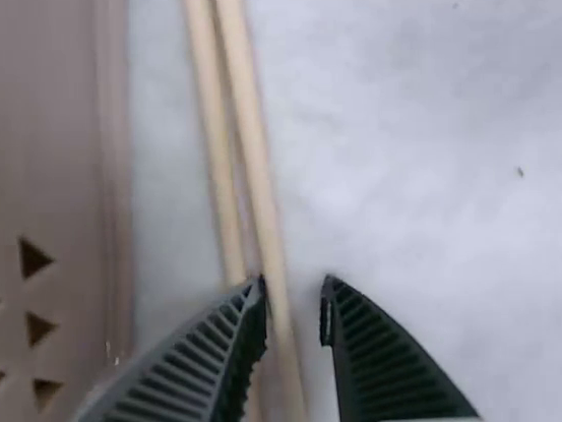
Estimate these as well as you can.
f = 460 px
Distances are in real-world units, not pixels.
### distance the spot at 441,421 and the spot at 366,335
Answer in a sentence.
The spot at 441,421 and the spot at 366,335 are 1.2 in apart.

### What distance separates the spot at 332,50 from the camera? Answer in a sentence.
The spot at 332,50 has a depth from the camera of 4.5 in.

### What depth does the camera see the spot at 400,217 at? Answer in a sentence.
From the viewpoint of this photo, the spot at 400,217 is 4.8 in away.

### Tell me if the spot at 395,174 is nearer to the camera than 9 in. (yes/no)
Yes

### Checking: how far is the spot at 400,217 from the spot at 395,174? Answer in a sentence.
Measured point to point, the spot at 400,217 and the spot at 395,174 are 0.5 in apart.

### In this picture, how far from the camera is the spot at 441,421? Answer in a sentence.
Along the camera's viewing axis, the spot at 441,421 is 3.6 in out.

